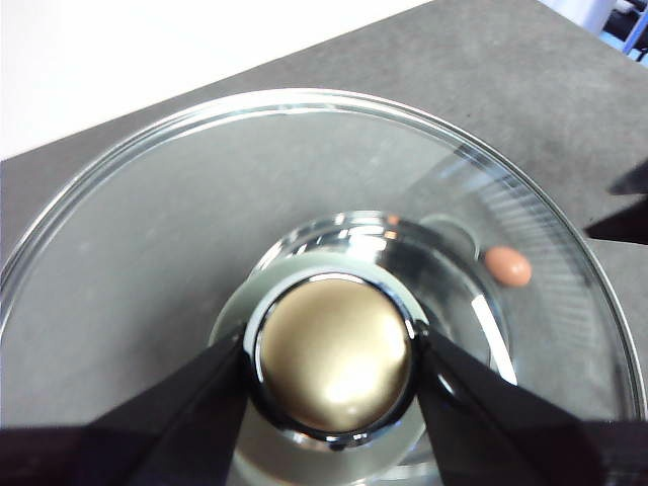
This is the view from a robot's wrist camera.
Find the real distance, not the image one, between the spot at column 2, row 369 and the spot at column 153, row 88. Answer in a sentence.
The straight-line distance between the spot at column 2, row 369 and the spot at column 153, row 88 is 0.44 meters.
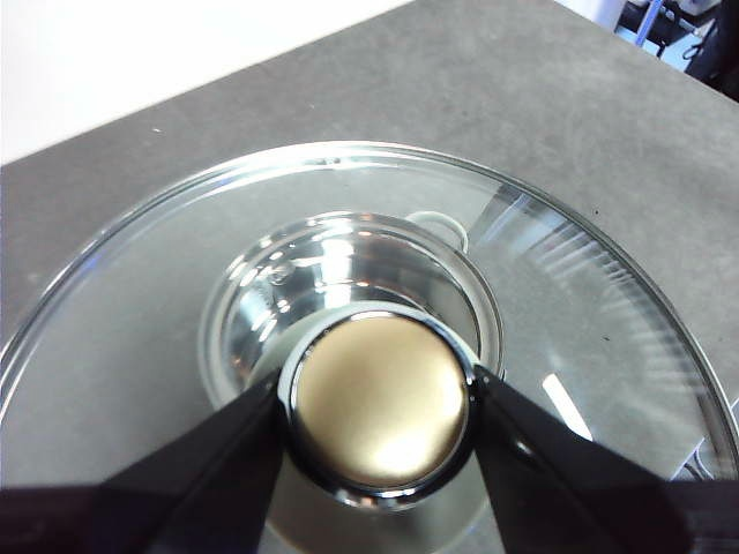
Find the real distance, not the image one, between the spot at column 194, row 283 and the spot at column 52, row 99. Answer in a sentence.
The straight-line distance between the spot at column 194, row 283 and the spot at column 52, row 99 is 0.32 meters.
